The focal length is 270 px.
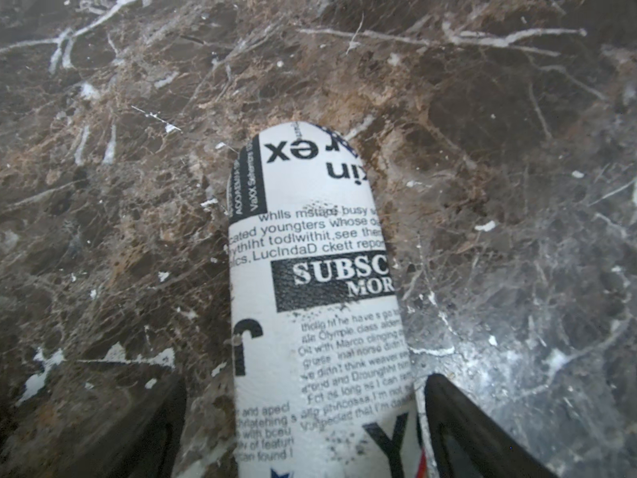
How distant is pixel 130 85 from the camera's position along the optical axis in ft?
0.502

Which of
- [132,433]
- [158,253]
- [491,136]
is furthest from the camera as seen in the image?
[491,136]

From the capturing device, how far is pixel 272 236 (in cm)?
9.2

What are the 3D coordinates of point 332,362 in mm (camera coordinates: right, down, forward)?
(4, 36, 84)

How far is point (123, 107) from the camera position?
0.149m

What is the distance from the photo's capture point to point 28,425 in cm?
10.6

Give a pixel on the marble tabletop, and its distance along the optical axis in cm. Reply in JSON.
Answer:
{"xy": [90, 166], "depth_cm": 13.8}

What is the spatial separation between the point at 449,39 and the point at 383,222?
0.121 meters

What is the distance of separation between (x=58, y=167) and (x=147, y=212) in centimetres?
6.0

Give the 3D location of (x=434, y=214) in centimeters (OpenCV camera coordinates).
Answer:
(5.7, -1.2, 13.6)

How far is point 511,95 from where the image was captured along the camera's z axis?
157mm

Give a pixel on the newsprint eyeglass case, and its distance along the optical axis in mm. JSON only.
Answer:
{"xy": [309, 269], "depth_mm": 91}

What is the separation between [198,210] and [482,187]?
0.476 ft

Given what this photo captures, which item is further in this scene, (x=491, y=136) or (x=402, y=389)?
(x=491, y=136)

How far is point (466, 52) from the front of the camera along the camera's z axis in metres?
0.165

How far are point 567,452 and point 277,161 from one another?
0.156 m

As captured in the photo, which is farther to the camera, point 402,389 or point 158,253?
point 158,253

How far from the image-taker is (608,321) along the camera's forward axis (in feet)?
0.411

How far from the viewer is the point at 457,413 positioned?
0.258 feet
